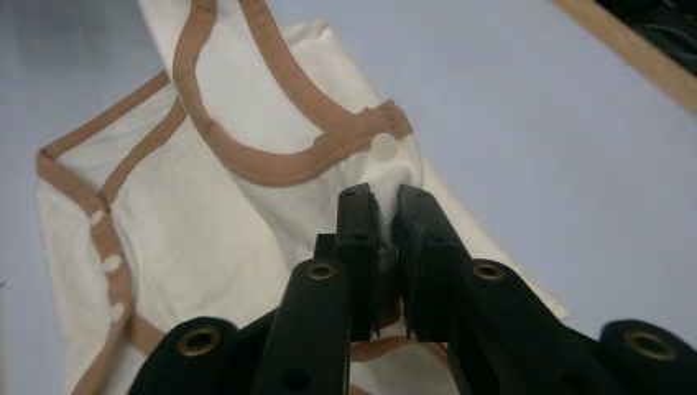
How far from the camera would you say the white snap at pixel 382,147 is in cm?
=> 10.4 centimetres
